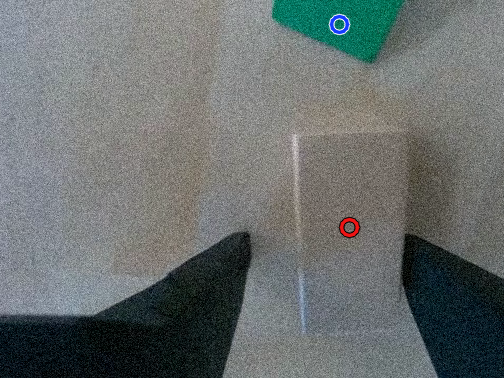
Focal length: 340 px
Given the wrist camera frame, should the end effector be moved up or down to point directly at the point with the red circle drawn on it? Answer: up
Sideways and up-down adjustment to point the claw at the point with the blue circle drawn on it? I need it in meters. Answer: right: 0.001 meters, then up: 0.066 meters
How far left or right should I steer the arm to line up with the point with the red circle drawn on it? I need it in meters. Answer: right: 0.005 meters
